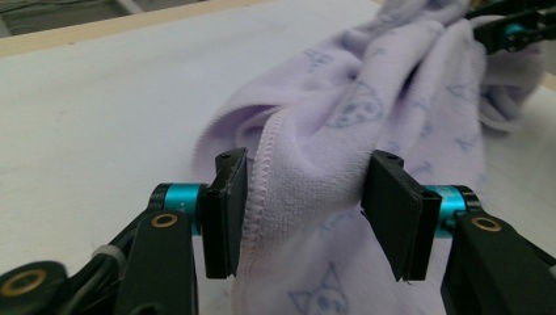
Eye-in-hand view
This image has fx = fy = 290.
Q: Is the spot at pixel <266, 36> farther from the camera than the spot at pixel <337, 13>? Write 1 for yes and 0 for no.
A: 0
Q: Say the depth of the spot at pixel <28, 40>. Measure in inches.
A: 10.3 inches
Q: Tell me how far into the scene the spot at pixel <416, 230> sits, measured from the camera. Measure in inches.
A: 2.9 inches
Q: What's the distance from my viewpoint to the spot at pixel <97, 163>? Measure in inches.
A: 7.0 inches
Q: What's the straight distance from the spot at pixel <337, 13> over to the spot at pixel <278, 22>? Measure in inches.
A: 3.8 inches
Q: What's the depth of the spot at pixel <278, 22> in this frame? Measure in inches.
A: 13.5 inches
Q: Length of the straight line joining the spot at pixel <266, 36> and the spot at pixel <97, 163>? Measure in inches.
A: 8.6 inches
